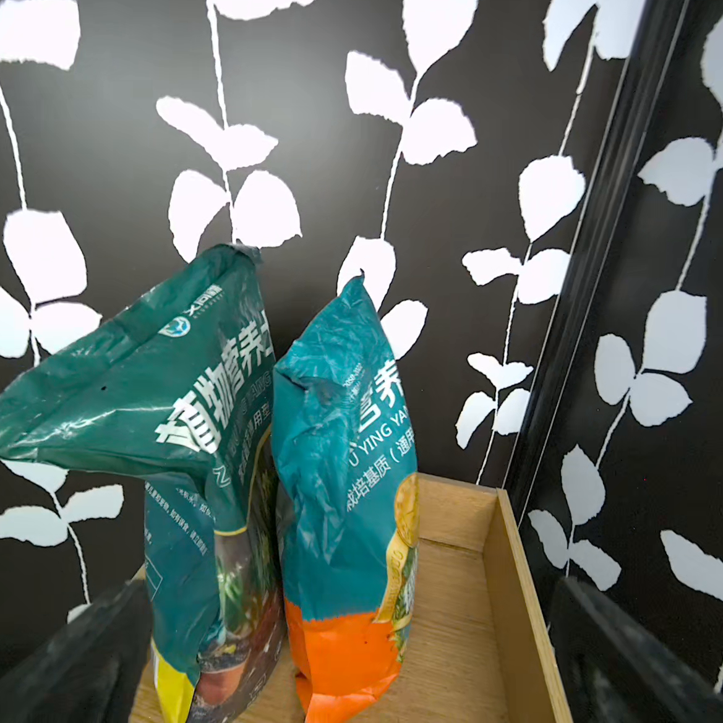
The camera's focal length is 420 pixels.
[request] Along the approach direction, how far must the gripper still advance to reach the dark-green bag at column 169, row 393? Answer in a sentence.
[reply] Projected onto the approach axis, the distance from the fingertips to the dark-green bag at column 169, row 393 comes to 0.119 m.
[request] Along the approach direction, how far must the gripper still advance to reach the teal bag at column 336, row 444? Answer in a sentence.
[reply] Projected onto the approach axis, the distance from the fingertips to the teal bag at column 336, row 444 comes to 0.137 m.
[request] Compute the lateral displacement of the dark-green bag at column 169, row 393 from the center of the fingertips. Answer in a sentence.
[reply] The side offset from the fingertips to the dark-green bag at column 169, row 393 works out to 0.091 m to the left.
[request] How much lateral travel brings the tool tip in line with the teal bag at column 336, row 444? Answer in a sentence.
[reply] Measured sideways from the fingers, the position of the teal bag at column 336, row 444 is 0.007 m to the left.
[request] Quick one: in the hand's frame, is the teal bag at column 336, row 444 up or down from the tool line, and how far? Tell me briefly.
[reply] You'd move 0.062 m down.
